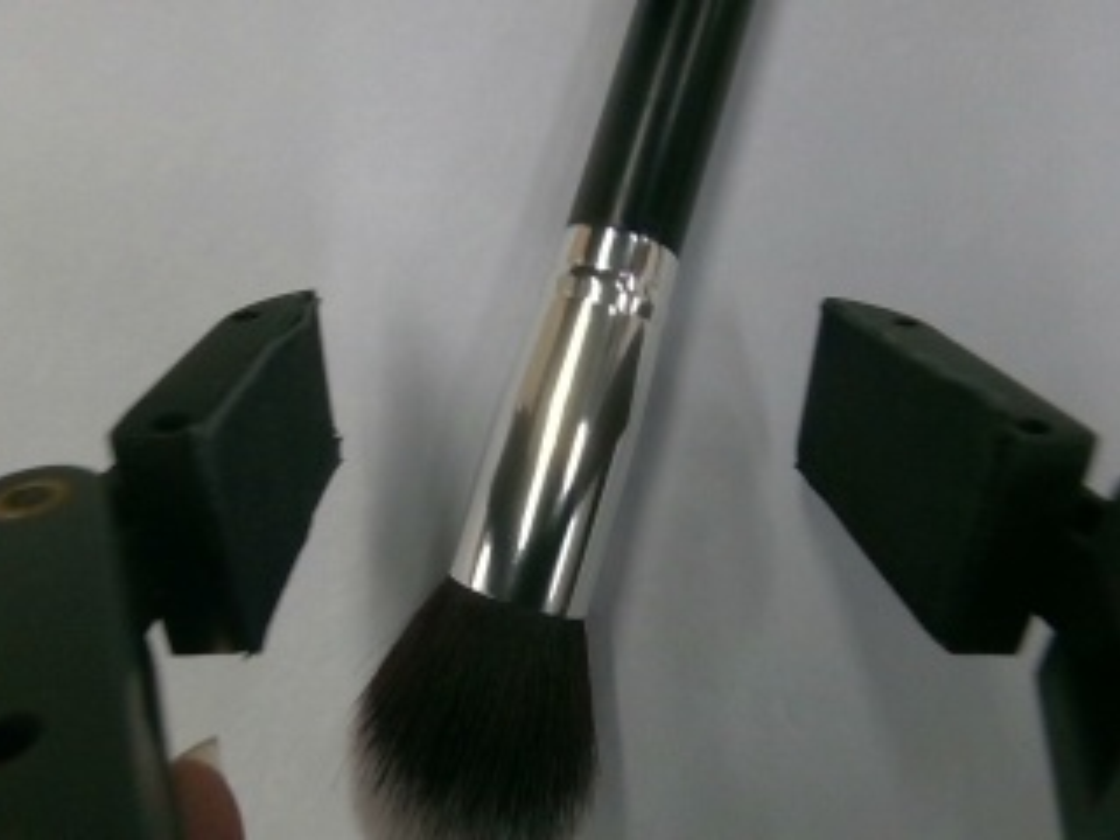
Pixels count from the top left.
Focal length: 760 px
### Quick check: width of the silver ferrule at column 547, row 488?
~1.8cm

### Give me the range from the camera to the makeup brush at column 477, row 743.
~9.1cm

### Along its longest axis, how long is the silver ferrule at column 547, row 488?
~5.1cm

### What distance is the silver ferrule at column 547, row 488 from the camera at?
~10.0cm

